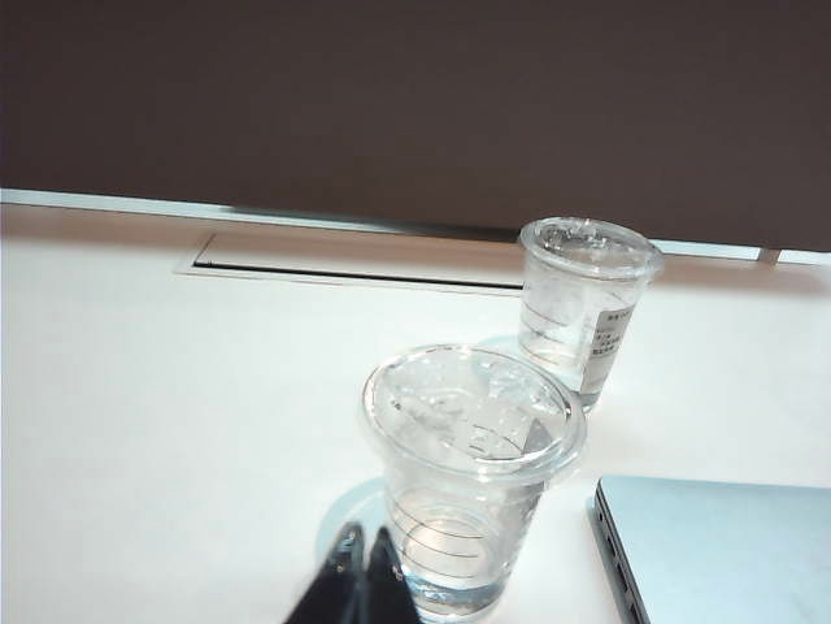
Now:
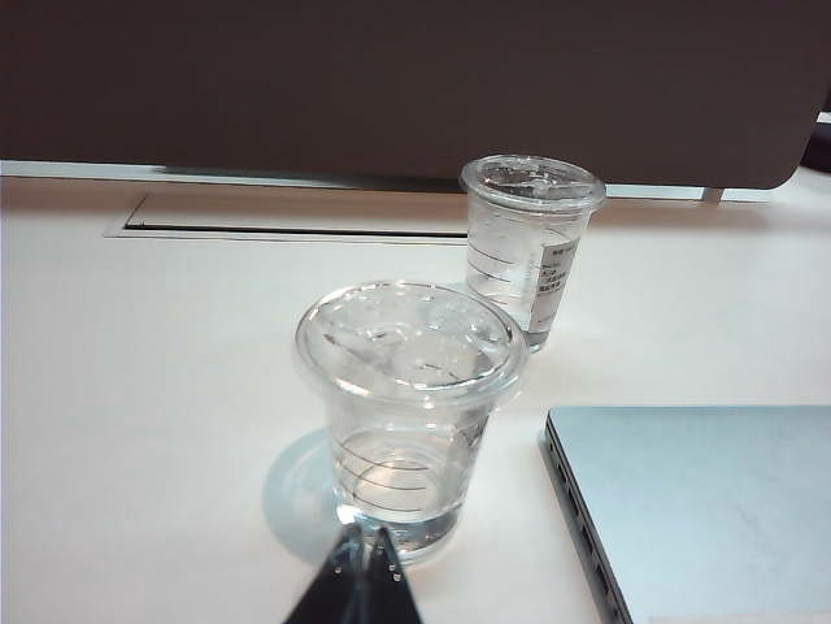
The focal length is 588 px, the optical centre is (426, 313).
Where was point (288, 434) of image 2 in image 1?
[340, 483]
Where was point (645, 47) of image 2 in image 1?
[706, 111]
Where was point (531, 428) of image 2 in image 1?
[581, 494]
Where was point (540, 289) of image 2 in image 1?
[593, 352]
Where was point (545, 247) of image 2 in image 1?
[601, 312]
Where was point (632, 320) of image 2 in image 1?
[685, 385]
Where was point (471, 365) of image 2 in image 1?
[531, 438]
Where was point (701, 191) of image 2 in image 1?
[757, 252]
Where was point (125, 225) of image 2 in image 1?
[194, 263]
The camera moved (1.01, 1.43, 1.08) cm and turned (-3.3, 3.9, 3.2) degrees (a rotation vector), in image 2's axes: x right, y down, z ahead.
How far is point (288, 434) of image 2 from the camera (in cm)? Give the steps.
Match in image 1: (340, 483)
Lens distortion: small
Without the rotation = (340, 483) rotated by (3.3, -3.9, -3.2) degrees = (309, 454)
Parallax in x = 309 - 288 = 21 px
Pixels from centre = 309 - 426 = -117 px
Depth = (focal length · move right - pixels from centre · move ahead) / parallax = (588 · 1.01 - (-117) · 1.08) / 21 = (593.88 - (-126.36)) / 21 = 720.24 / 21 = 34.3 cm
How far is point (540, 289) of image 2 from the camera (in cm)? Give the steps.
Match in image 1: (593, 352)
Lens distortion: small
Without the rotation = (593, 352) rotated by (3.3, -3.9, -3.2) degrees = (551, 310)
Parallax in y = 310 - 289 = 21 px
Pixels from centre = 310 - 313 = -3 px
Depth = (focal length · move down - pixels from centre · move ahead) / parallax = (588 · 1.43 - (-3) · 1.08) / 21 = (840.84 - (-3.24)) / 21 = 844.08 / 21 = 40.2 cm
